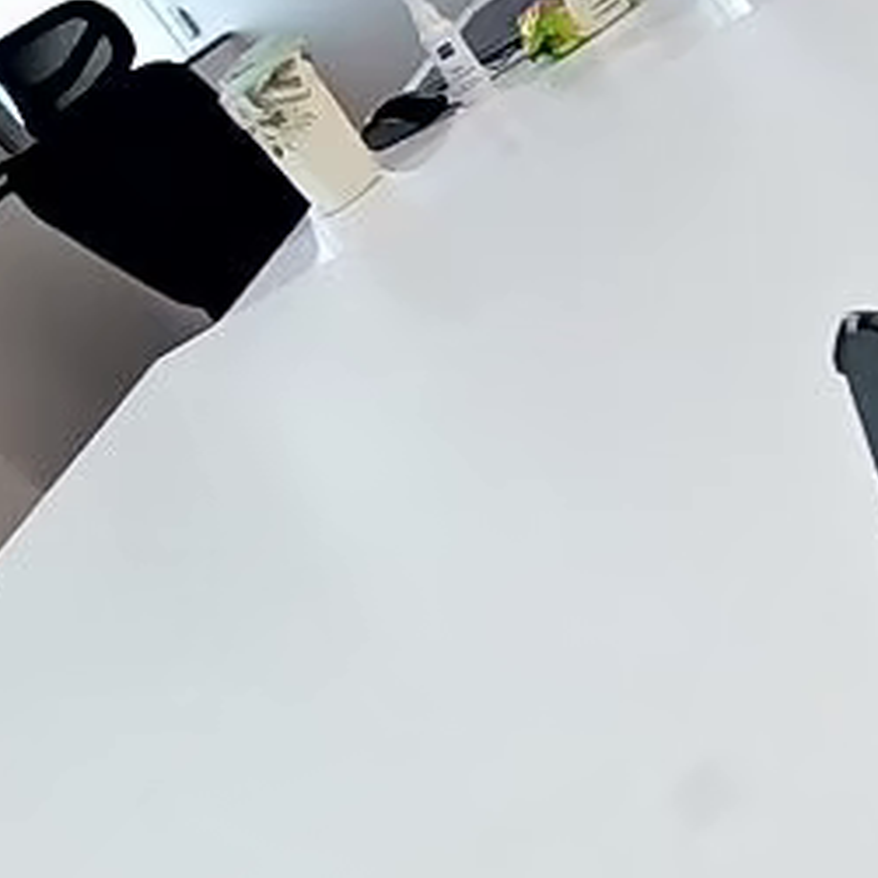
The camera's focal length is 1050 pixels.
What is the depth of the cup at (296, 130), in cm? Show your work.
True span ≈ 7.5 cm
Edges: (266, 151), (336, 105)
Apparent span = sqrt((336 - 266)^2 + (151 - 105)^2) = 84 px
Distance from the camera = focal length * true span / apparent span = 1050 * 7.5 / 84 = 93.8 cm
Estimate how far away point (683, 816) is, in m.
0.217
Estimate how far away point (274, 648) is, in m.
0.377
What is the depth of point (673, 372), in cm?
36.4
